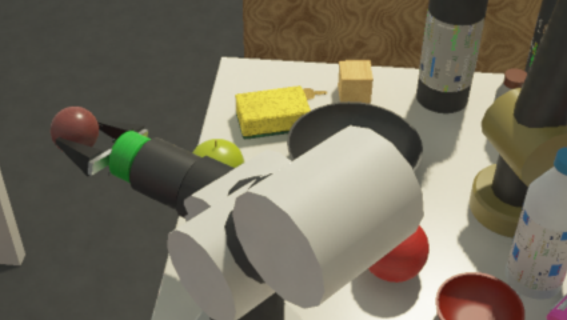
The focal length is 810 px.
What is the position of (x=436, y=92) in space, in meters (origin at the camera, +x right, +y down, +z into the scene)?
(0.215, -0.095, 1.156)

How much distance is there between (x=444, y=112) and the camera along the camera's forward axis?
1.176 meters

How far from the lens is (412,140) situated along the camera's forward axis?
108.4 cm

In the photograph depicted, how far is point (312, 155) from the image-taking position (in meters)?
0.604

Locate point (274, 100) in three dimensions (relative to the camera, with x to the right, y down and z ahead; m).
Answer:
(-0.013, -0.084, 1.140)

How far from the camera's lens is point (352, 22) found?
156.2 centimetres

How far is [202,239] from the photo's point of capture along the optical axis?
0.695 meters

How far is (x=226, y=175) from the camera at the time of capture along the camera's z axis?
866 mm

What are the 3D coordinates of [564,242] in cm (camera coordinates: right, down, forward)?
(29.4, 8.5, 87.3)

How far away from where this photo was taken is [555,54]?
86.2cm

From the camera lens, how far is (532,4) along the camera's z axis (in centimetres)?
150.1

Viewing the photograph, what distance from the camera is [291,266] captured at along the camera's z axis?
584 mm
